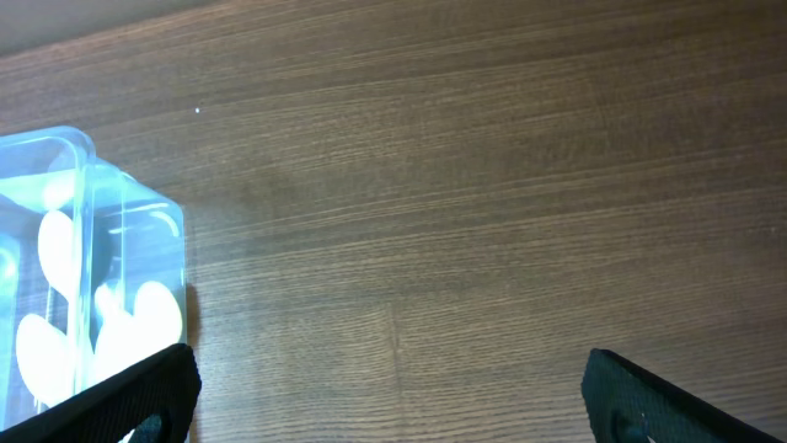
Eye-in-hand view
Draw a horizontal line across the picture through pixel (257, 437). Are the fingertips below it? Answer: No.
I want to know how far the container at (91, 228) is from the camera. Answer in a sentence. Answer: The camera sees the container at a depth of 0.293 metres.
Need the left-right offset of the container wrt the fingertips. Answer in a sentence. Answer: The left-right offset of the container with respect to the end effector is 0.222 metres left.
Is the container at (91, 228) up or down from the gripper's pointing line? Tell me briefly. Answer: Move the gripper down.
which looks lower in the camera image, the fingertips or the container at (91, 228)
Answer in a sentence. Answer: The fingertips are lower in the camera image.
